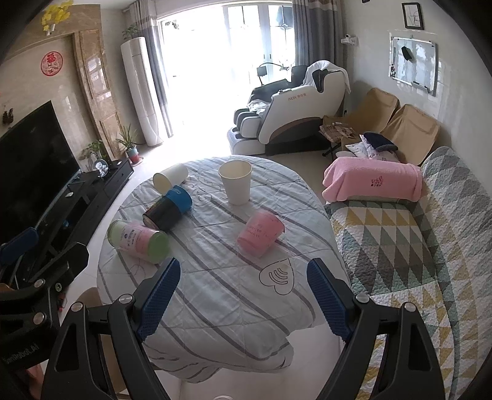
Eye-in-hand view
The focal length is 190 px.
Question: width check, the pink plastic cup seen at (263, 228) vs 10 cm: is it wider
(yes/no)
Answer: No

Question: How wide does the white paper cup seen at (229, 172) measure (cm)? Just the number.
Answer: 5.9

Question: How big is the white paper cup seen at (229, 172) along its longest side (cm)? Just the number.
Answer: 10.4

